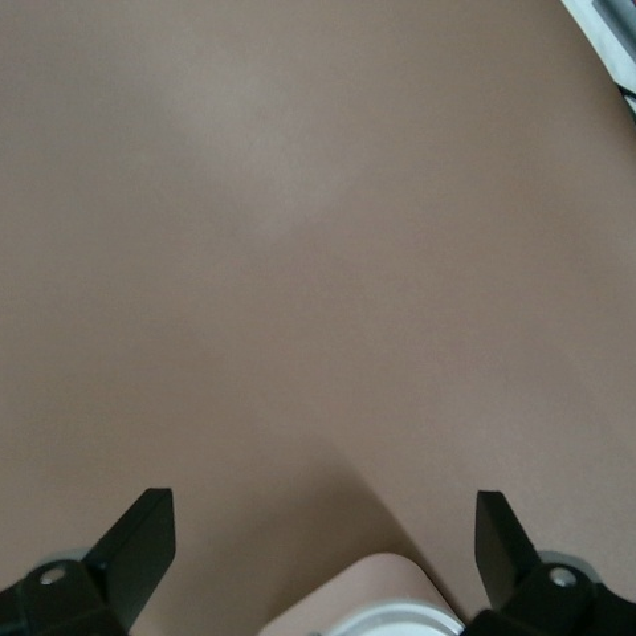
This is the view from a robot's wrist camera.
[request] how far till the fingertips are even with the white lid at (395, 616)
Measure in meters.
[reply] The white lid at (395, 616) is 0.179 m ahead.
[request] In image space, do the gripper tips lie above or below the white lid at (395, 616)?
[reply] The gripper tips appear above the white lid at (395, 616) in the frame.
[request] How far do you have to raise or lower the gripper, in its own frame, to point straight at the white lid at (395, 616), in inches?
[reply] It's 6.2 in down.
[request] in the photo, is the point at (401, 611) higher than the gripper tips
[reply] No.
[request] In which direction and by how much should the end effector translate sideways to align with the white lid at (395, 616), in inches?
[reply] It's 1.5 in to the right.
